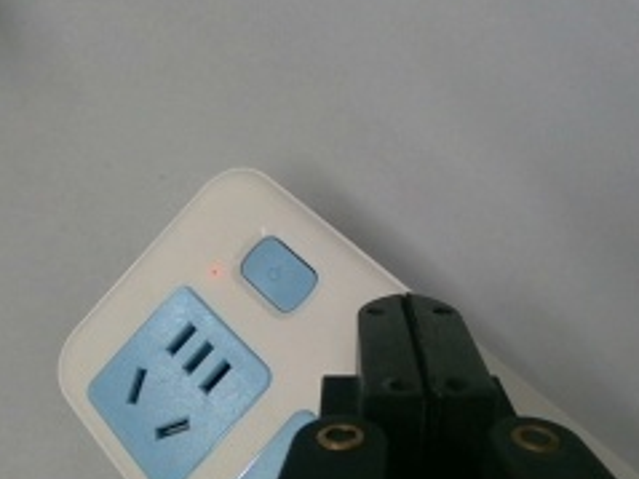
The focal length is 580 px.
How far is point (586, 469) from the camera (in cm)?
6.3
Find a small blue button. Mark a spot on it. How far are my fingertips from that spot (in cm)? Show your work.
Where the fingertips would meet: pixel (389, 333), depth ≈ 11.2 cm
Small blue button: pixel (276, 271), depth ≈ 12.7 cm
Forward = object depth − fingertip depth = 12.7 − 11.2 = 1.5 cm
Right of the fingertips ≈ -2.3 cm
Down from the fingertips ≈ -1.3 cm
Straight-line distance = √(forward² + right² + down²) = √(1.5² + (-2.3)² + (-1.3)²) = 3.0 cm
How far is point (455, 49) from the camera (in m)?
0.164
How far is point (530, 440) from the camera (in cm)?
6.9
